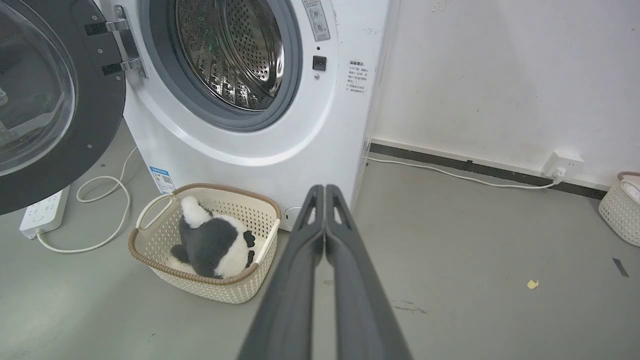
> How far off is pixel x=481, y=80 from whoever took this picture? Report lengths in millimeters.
Roughly 786 millimeters from the viewpoint.
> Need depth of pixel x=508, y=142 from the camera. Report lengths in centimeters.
Its depth is about 87.2 centimeters.
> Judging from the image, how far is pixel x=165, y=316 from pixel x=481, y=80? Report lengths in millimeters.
About 1101 millimeters apart.
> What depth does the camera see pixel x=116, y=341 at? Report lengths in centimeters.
About 49.0 centimeters.
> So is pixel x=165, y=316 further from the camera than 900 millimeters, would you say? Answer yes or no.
no
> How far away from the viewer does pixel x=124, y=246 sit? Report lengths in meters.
The depth is 0.664 meters.
